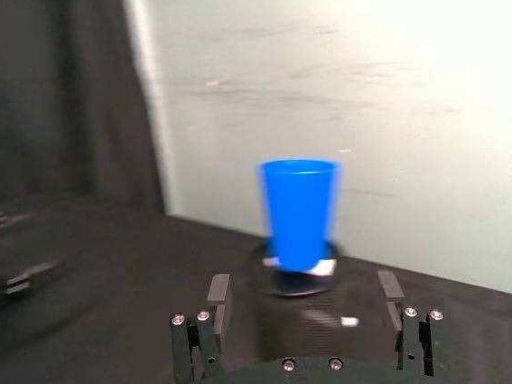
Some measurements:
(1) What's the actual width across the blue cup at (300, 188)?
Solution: About 4.9 cm
